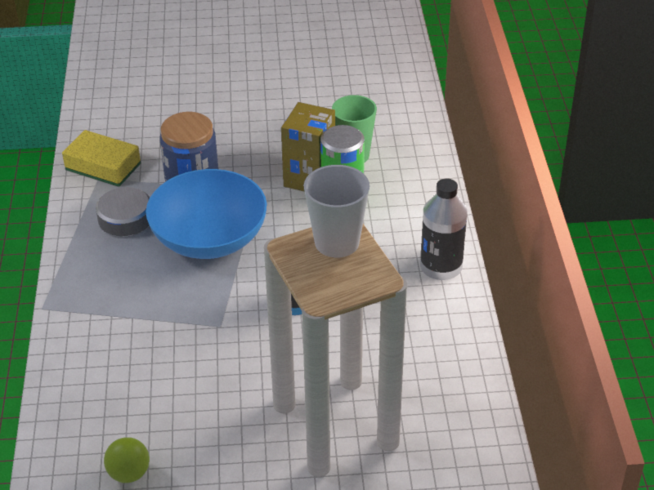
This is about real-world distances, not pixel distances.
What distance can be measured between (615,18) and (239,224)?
3.571 feet

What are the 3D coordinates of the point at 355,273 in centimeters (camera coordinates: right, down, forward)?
(3.2, 3.2, 143.4)

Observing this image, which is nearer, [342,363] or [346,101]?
[342,363]

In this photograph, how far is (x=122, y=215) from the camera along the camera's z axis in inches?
74.60

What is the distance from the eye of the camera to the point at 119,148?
201.2 centimetres

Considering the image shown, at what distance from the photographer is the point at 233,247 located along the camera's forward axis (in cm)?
182.0

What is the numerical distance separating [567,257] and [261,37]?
0.87 m

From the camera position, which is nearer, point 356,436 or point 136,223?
point 356,436

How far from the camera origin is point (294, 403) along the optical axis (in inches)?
65.19

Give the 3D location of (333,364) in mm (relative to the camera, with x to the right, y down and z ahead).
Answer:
(10, 164, 1716)

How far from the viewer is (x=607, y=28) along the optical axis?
2607 millimetres

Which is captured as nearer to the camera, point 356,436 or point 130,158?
point 356,436

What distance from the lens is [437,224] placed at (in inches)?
69.53

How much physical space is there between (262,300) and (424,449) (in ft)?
1.14

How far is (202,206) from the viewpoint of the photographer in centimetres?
194.3

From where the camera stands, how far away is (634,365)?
8.682ft

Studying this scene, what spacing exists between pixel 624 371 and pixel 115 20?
1.27 metres
